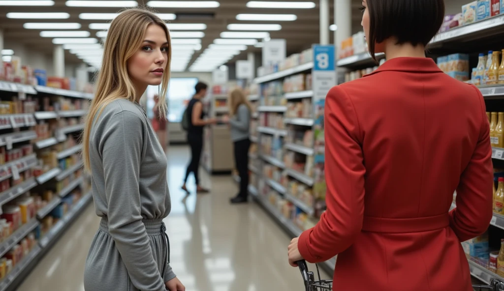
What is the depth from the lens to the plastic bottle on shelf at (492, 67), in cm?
242.2
